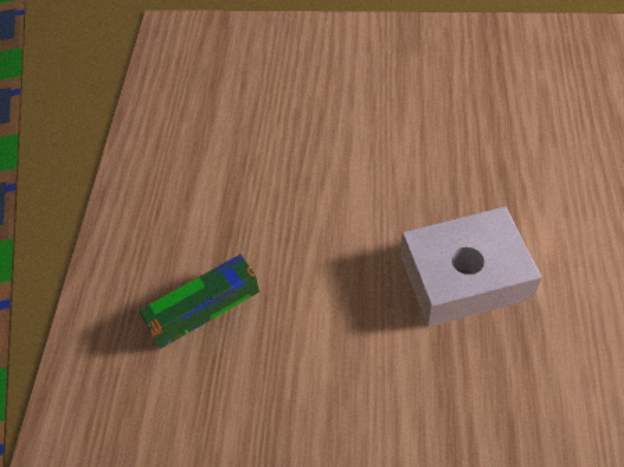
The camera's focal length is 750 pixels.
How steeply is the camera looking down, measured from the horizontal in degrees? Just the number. 57
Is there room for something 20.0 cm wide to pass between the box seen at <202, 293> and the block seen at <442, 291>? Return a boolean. false
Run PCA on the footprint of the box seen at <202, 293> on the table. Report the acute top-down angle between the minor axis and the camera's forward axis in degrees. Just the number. 32
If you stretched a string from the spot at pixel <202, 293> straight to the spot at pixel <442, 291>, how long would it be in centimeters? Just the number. 14.0
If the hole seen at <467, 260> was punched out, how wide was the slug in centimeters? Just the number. 1.9
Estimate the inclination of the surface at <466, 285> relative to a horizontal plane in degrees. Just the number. 0
